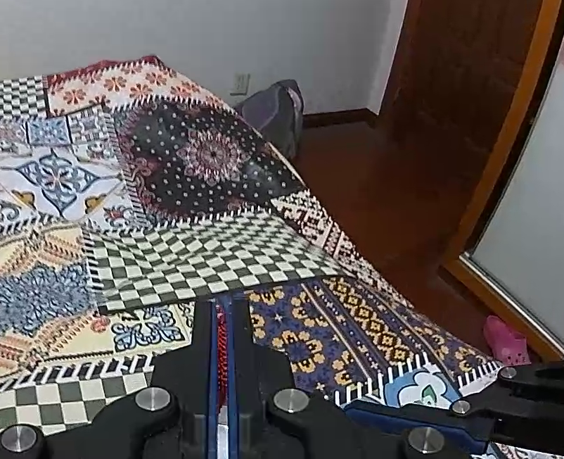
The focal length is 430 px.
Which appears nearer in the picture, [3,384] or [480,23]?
[3,384]

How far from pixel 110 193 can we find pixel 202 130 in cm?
19.4

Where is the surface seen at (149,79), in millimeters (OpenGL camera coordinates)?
(-225, 259, -687)

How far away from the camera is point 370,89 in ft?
7.324

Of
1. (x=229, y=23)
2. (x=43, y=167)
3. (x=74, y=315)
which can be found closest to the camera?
(x=74, y=315)

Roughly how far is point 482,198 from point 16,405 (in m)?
1.231

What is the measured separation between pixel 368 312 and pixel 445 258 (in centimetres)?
106.4

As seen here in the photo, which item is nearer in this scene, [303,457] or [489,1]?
[303,457]

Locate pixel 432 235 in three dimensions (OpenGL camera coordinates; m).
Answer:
(0.579, -0.027, -1.593)

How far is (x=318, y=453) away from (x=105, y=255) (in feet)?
1.276

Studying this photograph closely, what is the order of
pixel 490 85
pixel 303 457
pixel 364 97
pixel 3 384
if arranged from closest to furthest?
pixel 303 457, pixel 3 384, pixel 490 85, pixel 364 97

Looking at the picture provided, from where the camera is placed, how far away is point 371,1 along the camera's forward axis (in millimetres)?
1836

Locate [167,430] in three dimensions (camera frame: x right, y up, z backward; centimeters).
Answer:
(-2.1, -3.8, -7.4)

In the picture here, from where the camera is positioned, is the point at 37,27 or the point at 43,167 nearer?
the point at 43,167

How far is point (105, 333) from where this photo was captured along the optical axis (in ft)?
0.946

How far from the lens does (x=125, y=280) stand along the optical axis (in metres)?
0.386

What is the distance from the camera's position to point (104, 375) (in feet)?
0.848

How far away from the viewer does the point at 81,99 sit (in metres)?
0.637

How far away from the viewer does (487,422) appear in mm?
137

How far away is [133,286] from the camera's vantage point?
354 mm

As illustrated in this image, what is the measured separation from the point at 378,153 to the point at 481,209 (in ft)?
3.089

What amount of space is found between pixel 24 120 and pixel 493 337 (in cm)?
128.1

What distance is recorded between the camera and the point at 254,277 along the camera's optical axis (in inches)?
15.09
